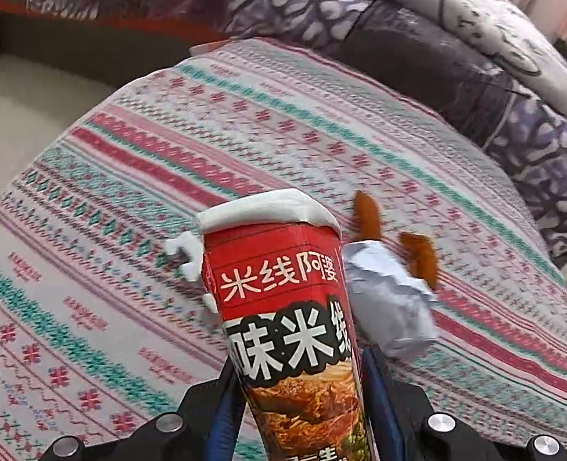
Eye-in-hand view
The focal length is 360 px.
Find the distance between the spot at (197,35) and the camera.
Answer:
approx. 54.8 centimetres
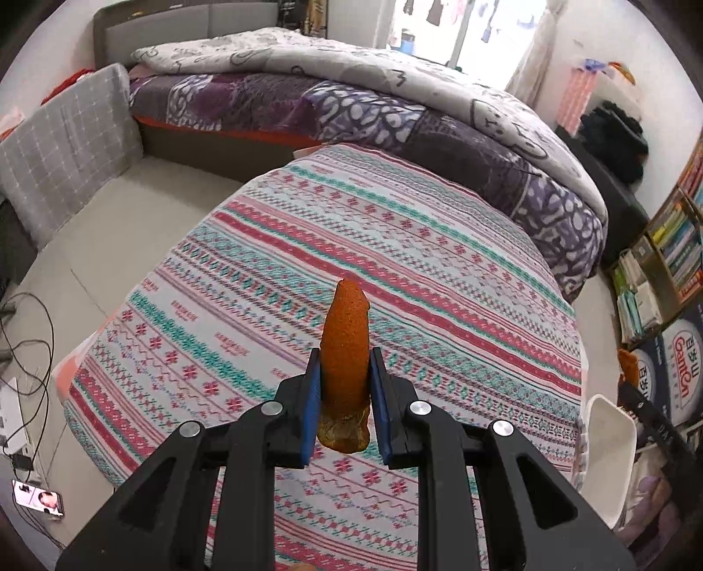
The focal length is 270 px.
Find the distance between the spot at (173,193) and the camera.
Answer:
approx. 76.4 centimetres
